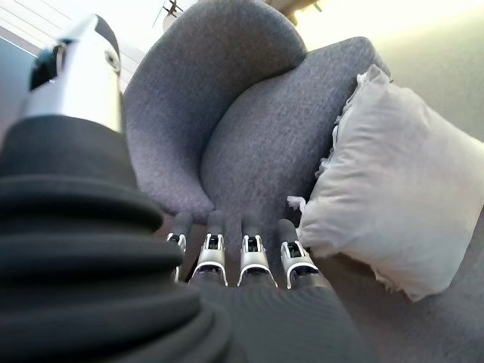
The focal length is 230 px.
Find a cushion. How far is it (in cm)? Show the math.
Location: (395, 203)
Opposite edges: (368, 262), (435, 112)
Apparent span = sqrt((435 - 368)^2 + (262 - 112)^2) = 164 px
Physical span ≈ 31.9 cm
Distance = focal length * physical span / apparent span = 230 * 31.9 / 164 = 44.7 cm
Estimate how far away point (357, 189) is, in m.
0.448
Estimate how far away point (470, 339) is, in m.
0.451
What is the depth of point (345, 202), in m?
0.451
